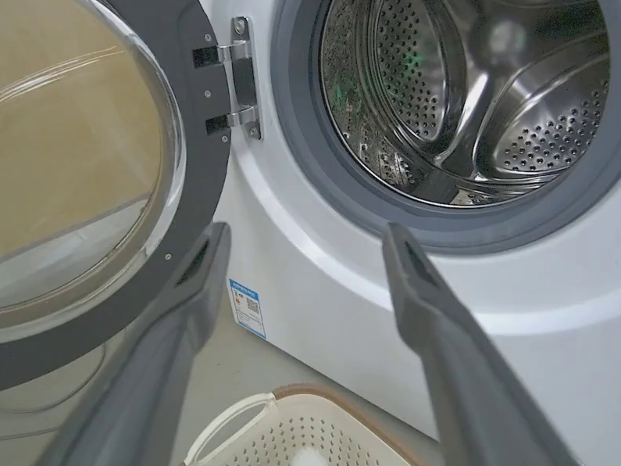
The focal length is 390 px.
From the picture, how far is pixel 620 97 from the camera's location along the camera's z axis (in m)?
0.257

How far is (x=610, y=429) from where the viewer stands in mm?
367

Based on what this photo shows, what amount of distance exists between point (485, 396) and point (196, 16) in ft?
1.401

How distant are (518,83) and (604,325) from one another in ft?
1.428

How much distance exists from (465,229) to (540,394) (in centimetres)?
18.1

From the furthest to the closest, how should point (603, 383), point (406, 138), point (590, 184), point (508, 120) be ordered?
point (406, 138) > point (508, 120) > point (603, 383) > point (590, 184)

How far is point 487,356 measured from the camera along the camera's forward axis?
7.1cm

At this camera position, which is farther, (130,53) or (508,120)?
(508,120)

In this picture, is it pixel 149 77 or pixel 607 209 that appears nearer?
pixel 607 209

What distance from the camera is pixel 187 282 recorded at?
0.090m

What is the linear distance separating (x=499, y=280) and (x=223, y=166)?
323 millimetres

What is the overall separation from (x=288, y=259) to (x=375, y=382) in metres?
0.210

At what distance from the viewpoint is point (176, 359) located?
0.246 feet

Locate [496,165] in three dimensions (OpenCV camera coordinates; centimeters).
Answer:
(33.3, -12.2, 69.5)

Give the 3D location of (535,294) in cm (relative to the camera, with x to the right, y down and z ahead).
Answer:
(20.7, 5.6, 36.3)

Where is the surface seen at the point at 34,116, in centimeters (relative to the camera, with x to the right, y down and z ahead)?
(-24.7, -10.4, 32.9)

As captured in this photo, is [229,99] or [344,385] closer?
[229,99]

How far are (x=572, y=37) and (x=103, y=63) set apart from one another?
0.619m

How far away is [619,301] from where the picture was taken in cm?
31.5

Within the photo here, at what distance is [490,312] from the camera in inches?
15.66

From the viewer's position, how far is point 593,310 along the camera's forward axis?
33.0 centimetres

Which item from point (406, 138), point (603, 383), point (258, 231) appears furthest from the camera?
point (406, 138)

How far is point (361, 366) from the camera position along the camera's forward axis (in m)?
0.551
